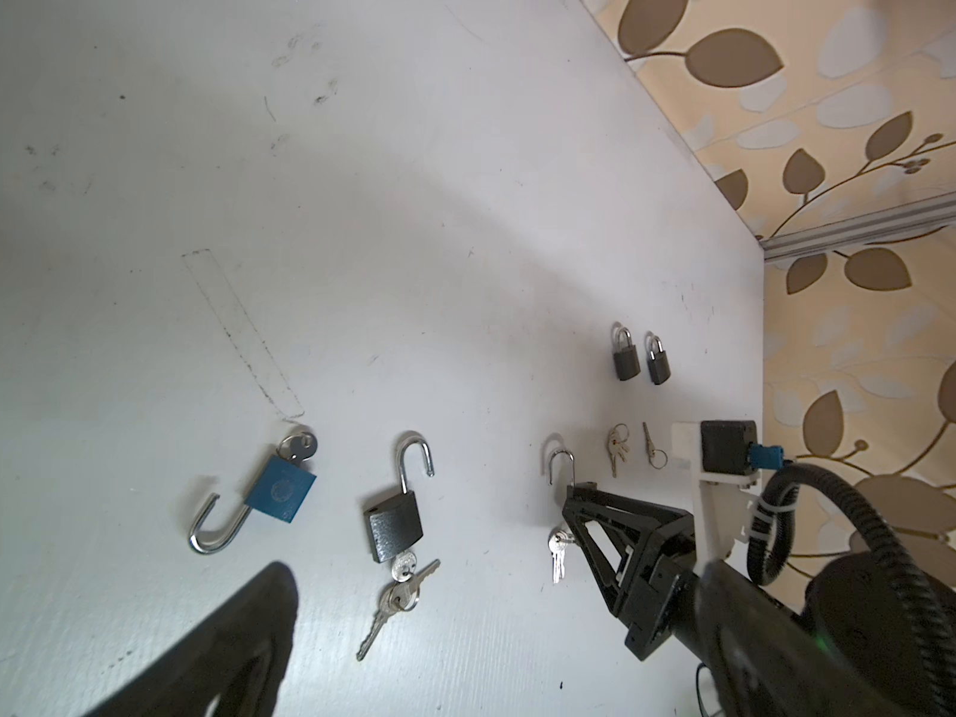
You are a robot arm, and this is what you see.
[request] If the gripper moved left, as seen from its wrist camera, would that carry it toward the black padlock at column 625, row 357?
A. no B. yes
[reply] A.
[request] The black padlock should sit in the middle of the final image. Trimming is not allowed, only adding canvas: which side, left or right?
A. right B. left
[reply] A.
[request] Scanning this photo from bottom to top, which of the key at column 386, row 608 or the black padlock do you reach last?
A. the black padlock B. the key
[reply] A.
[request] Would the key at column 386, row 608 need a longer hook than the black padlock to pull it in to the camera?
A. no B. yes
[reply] A.
